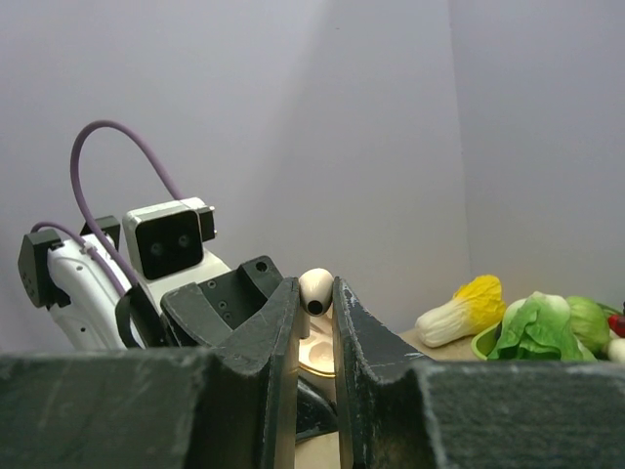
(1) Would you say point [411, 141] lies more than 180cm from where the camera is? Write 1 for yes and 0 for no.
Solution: 0
